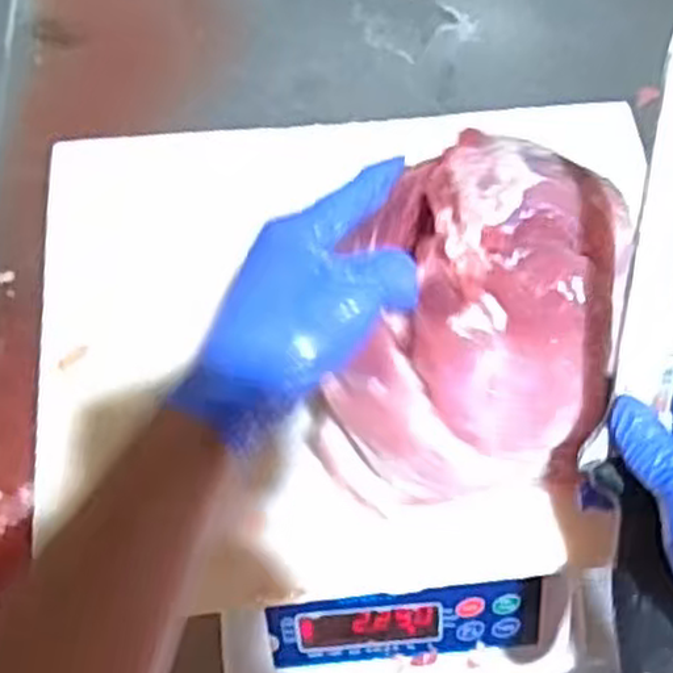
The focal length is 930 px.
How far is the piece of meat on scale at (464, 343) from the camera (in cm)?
45.6
